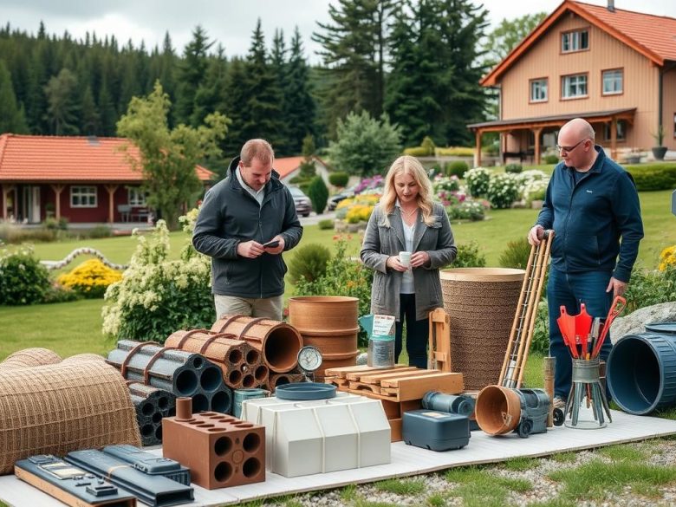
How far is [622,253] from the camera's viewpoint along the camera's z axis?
597 cm

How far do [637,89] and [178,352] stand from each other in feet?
109

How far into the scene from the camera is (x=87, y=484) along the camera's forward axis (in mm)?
4346

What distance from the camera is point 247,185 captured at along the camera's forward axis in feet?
20.7

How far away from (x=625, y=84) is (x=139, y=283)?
30.9 meters

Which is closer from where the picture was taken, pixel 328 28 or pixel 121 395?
pixel 121 395

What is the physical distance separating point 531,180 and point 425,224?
63.6ft

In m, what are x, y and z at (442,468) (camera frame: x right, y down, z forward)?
(0.59, 1.21, 4.99)

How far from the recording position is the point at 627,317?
8174 mm

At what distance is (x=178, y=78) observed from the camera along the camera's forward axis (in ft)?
231

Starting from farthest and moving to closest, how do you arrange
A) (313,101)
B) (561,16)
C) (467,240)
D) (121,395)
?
(313,101), (561,16), (467,240), (121,395)

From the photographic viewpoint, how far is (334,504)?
14.5ft

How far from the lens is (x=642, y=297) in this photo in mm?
9704

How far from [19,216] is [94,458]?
3809 cm

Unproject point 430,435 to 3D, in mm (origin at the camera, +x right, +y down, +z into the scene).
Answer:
(560, 1104, 5393)

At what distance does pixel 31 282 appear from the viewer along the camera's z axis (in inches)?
613

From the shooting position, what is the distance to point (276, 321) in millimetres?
6356

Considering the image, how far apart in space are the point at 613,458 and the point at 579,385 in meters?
0.80

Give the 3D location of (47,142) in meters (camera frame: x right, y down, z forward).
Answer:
(-13.70, -5.23, 41.93)

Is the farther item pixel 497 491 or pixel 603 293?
pixel 603 293

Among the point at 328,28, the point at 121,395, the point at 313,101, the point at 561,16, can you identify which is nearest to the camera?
the point at 121,395

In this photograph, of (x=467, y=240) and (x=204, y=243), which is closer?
(x=204, y=243)

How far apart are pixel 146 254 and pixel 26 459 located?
488cm
